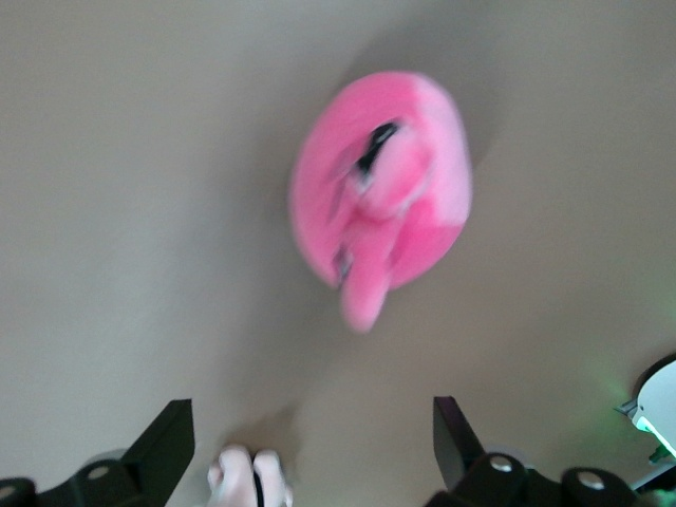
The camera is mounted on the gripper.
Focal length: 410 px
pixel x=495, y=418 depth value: 0.619 m
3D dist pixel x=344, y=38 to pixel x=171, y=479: 0.344 m
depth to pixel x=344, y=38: 0.349 m
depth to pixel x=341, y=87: 0.369 m
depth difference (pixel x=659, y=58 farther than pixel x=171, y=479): 0.242 m
